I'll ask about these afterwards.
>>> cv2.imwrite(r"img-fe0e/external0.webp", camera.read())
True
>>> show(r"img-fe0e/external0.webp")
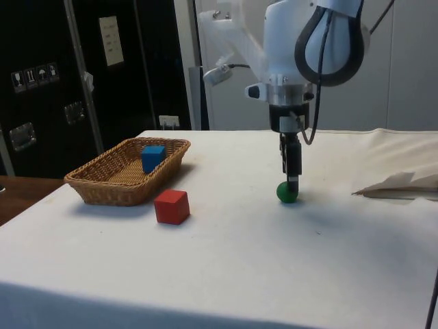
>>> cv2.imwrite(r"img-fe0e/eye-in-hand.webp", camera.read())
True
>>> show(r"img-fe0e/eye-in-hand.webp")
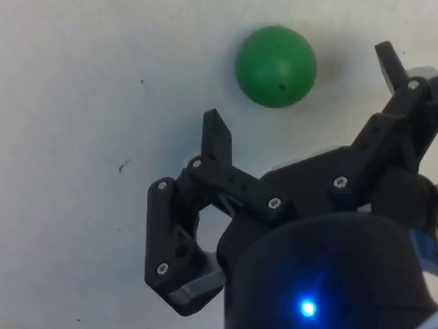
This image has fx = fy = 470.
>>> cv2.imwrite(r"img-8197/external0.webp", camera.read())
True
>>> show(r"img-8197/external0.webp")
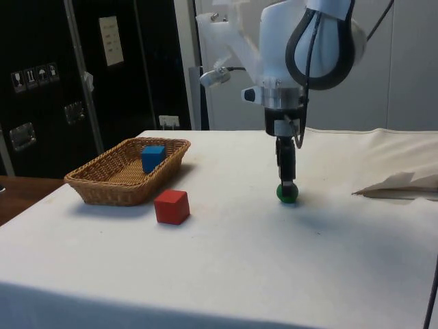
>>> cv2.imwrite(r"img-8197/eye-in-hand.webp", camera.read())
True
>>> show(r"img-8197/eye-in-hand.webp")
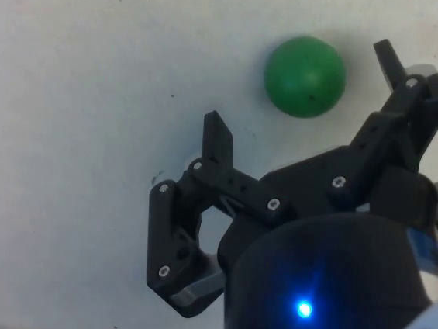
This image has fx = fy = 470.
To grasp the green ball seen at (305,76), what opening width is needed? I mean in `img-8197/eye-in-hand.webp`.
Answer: 4.3 cm.
